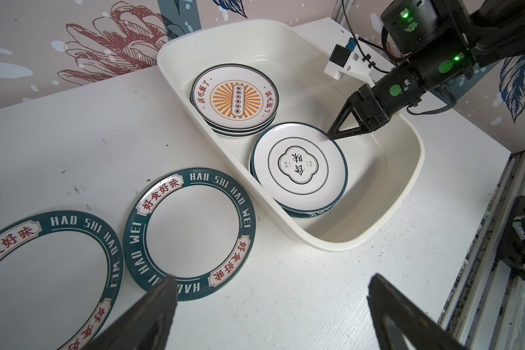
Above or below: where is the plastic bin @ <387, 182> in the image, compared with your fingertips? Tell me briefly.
The plastic bin @ <387, 182> appears above the fingertips in the image.
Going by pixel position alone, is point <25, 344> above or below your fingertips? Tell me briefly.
Point <25, 344> appears below the fingertips in the picture.
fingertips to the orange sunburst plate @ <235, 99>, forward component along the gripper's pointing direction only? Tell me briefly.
38 cm in the pointing direction.
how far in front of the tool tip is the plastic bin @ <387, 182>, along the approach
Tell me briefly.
27 cm ahead.
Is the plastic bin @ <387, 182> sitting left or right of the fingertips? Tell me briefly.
Right, that's it.
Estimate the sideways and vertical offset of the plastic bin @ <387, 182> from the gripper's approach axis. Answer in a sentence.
You'd move 23 cm right and 10 cm down.
